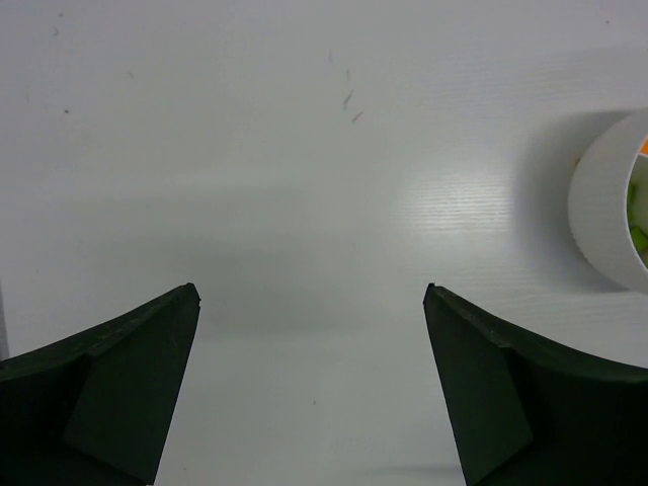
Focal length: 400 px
Q1. Compute the norm of the vector from point column 337, row 344 to point column 390, row 395. I need it in cm. Return JSON.
A1. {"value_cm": 6.6}

Q2. From the camera, how far is point column 118, row 171 in cm? Return JSON.
A2. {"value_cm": 36.4}

Q3. Distance from camera to point column 337, row 344: does it exceed 50 centimetres? Return JSON.
A3. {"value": false}

Q4. Work out how far point column 482, row 150 is from the camera's viewpoint. I need it in cm. Return JSON.
A4. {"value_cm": 33.5}

Q5. What's the z-distance of point column 528, row 264 from the camera in cm? Return JSON.
A5. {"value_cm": 33.9}

